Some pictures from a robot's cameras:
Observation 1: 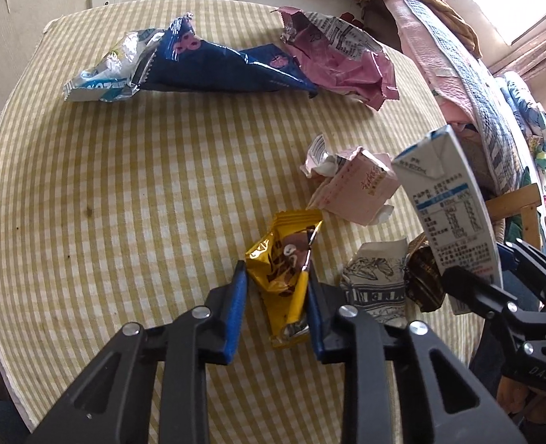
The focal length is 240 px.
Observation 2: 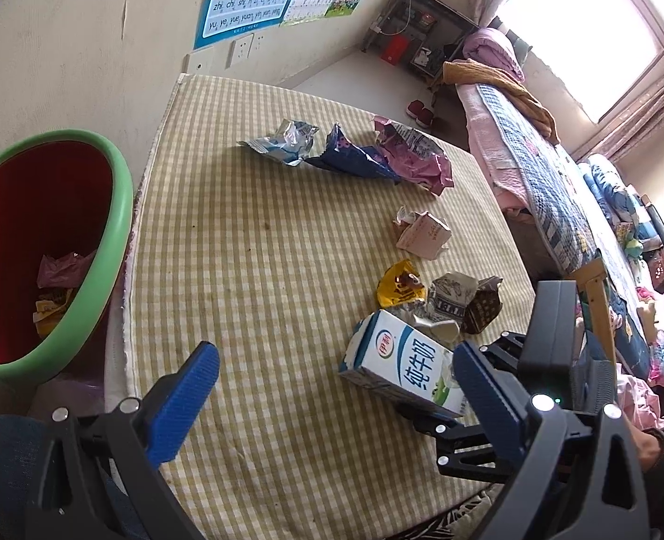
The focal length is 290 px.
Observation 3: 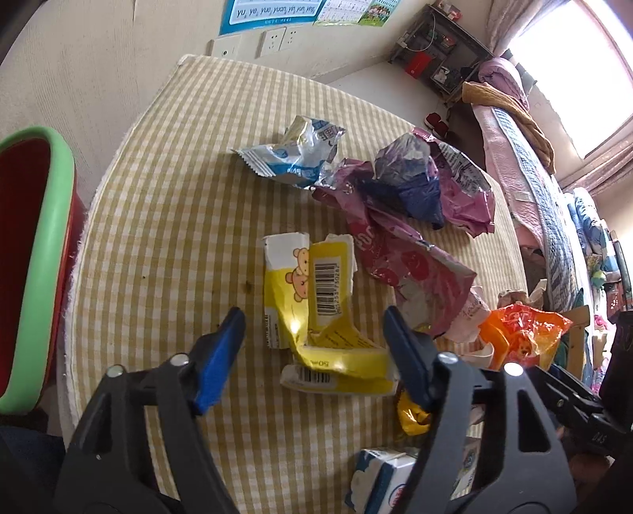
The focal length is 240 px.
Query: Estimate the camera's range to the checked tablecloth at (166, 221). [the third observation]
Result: roughly 13.3 centimeters
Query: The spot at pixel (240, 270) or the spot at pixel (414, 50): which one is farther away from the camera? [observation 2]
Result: the spot at pixel (414, 50)
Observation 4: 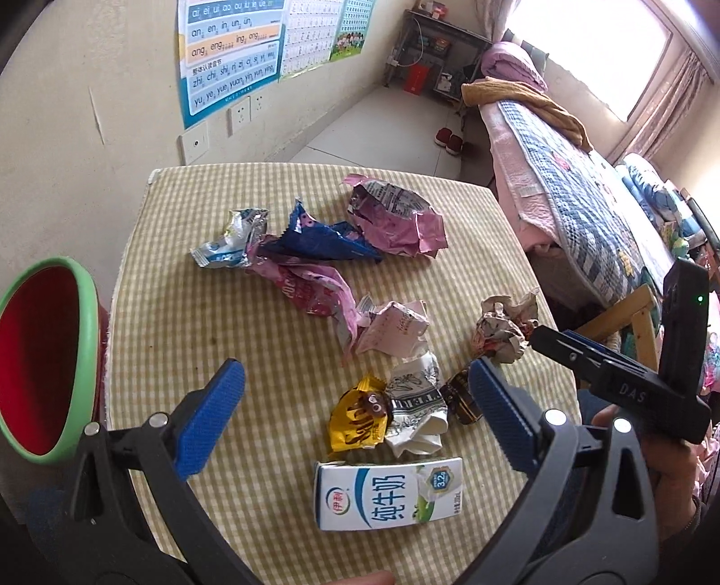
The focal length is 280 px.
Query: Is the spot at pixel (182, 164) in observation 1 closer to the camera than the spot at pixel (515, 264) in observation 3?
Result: yes
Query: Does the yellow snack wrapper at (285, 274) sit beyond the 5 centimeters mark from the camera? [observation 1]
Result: yes
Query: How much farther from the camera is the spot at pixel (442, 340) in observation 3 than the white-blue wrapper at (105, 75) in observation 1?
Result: 9.1 centimeters
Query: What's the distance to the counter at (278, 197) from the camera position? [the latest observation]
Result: roughly 31.9 centimeters
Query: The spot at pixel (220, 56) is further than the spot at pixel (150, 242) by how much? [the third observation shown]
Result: roughly 25.6 centimeters
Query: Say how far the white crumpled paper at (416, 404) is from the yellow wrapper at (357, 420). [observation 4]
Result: roughly 5.0 centimeters
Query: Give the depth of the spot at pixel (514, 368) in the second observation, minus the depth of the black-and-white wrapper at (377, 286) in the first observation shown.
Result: 6.3 centimeters
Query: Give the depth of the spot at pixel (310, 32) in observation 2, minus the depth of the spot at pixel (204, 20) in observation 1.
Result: 71.5 centimeters
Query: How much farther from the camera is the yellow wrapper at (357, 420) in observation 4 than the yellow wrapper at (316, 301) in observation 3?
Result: 8.1 centimeters
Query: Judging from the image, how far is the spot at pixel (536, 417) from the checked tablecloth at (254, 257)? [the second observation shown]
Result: roughly 22.0 centimeters
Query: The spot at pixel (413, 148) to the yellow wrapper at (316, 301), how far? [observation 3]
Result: roughly 10.6 centimeters
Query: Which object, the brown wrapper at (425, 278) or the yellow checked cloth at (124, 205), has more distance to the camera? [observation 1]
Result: the brown wrapper
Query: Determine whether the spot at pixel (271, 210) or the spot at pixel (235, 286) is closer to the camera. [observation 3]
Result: the spot at pixel (235, 286)
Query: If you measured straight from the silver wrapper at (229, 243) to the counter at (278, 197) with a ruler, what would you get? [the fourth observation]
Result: roughly 11.1 centimeters
